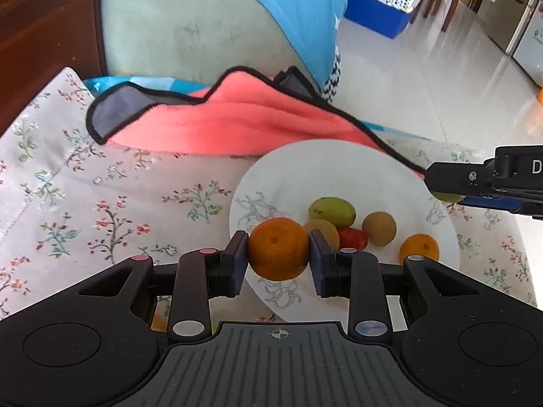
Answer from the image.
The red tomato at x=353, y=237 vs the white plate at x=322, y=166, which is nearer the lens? The red tomato.
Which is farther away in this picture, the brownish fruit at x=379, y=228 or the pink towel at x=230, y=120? The pink towel.
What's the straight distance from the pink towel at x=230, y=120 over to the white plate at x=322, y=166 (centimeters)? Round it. 10 cm.
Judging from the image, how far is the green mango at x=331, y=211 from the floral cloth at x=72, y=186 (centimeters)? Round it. 23 cm.
